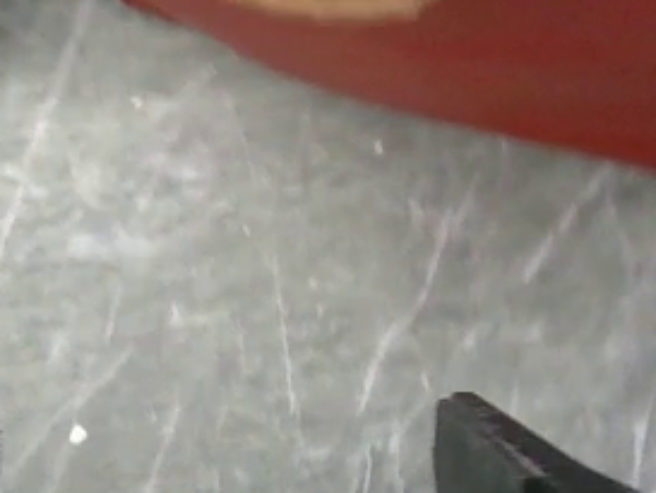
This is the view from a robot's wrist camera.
The camera depth at point (x=92, y=232) is 0.504 m.
Measured in 3D, the distance from point (x=323, y=126) to point (x=404, y=333) is 0.115 m.
A straight line from point (x=92, y=232) to point (x=191, y=335) would be 0.079 m long.
